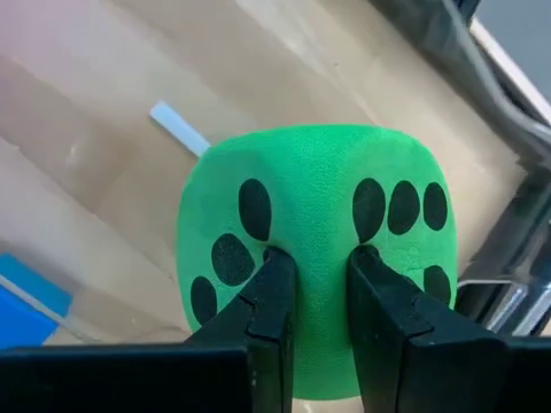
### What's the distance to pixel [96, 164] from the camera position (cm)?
Close to 18.6cm.

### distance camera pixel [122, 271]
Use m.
Somewhere near 0.197m.

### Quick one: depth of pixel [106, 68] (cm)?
Roughly 18.1cm.

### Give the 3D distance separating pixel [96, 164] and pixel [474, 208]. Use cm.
I'd say 24.3cm.

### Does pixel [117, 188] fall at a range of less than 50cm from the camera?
Yes.

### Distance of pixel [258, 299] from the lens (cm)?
Its depth is about 7.4cm.

